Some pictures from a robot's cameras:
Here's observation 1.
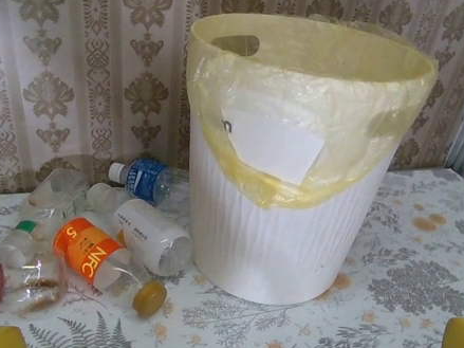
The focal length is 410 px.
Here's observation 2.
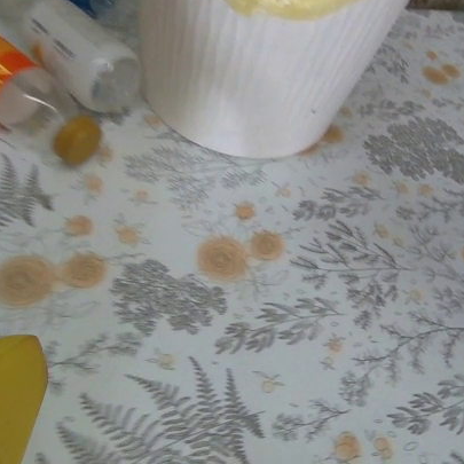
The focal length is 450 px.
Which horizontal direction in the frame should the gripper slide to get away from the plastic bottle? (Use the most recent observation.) right
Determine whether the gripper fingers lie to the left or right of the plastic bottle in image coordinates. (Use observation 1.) right
